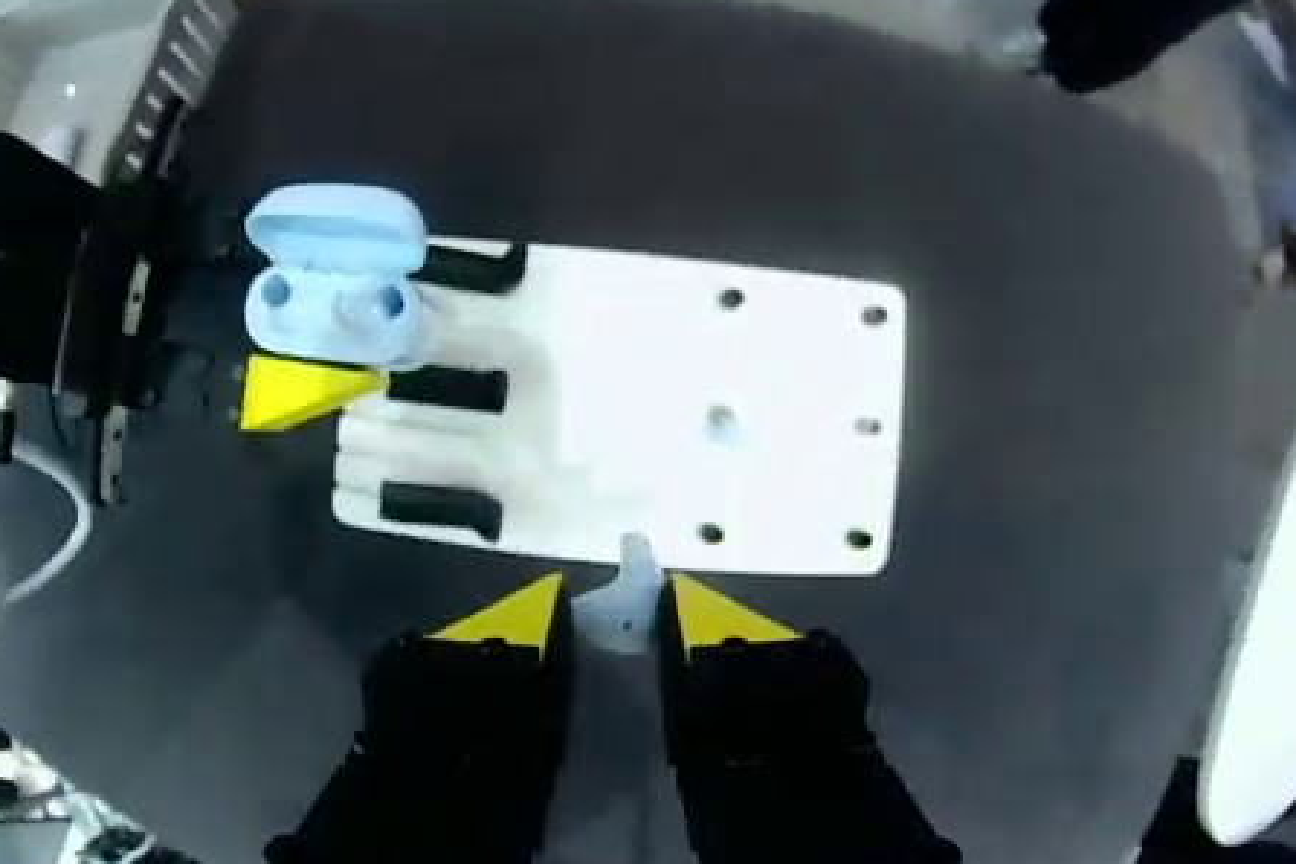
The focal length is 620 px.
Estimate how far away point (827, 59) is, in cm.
33.6
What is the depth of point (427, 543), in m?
0.30
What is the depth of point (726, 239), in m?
0.32
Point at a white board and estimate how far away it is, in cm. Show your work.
Position in the image: (708, 410)
Edge pixels: (607, 564), (638, 255)
Size in the image = √((638 - 607)² + (564 - 255)²) = 311 px
Actual size ≈ 15.8 cm
Distance from the camera = focal length · actual size / size in the image = 620 · 15.8 / 311 = 31.5 cm
